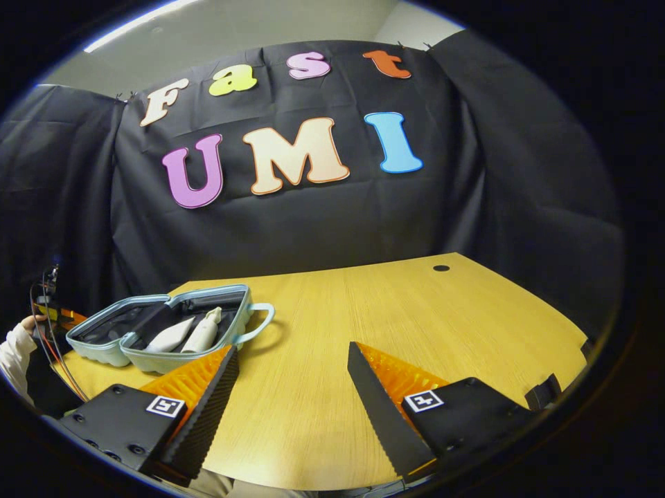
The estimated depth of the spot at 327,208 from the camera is 769 mm.
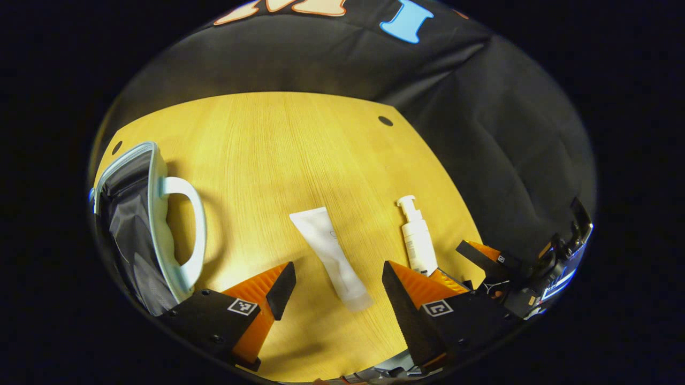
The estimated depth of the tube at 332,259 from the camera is 202 mm.
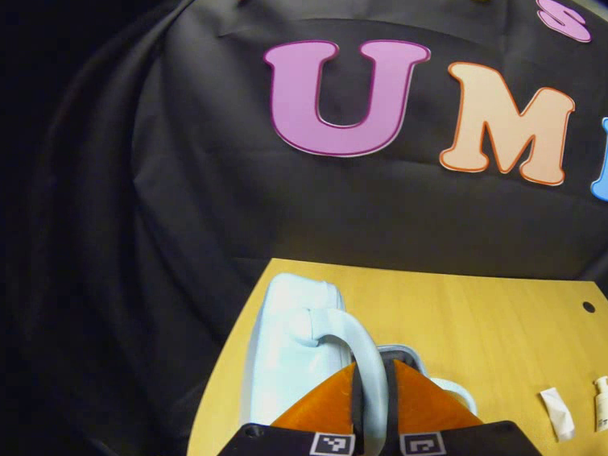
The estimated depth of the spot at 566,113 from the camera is 293 mm.
